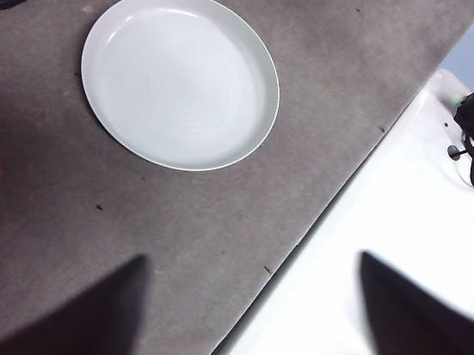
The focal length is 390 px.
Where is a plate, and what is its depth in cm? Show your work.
Position in the image: (180, 77)
Opposite edges: (88, 34), (272, 126)
Apparent span = sqrt((272 - 88)**2 + (126 - 34)**2) = 206 px
True span ~ 18.8 cm
Depth = focal length * true span / apparent span = 390 * 18.8 / 206 = 35.6 cm
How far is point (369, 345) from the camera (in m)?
0.38
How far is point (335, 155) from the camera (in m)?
0.43
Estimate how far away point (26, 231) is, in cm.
30.2
